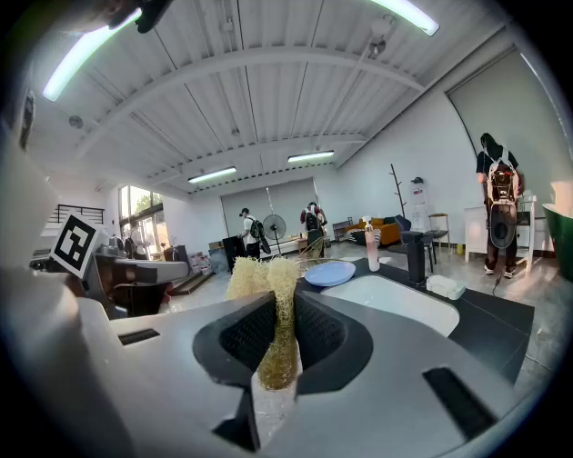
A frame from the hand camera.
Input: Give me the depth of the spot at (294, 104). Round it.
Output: Its depth is about 1.7 meters.
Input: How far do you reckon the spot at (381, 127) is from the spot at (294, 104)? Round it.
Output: The distance is about 2.1 meters.
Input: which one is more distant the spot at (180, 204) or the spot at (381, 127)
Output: I think the spot at (180, 204).
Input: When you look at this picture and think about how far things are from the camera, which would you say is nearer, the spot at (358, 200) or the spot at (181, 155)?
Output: Going with the spot at (181, 155).
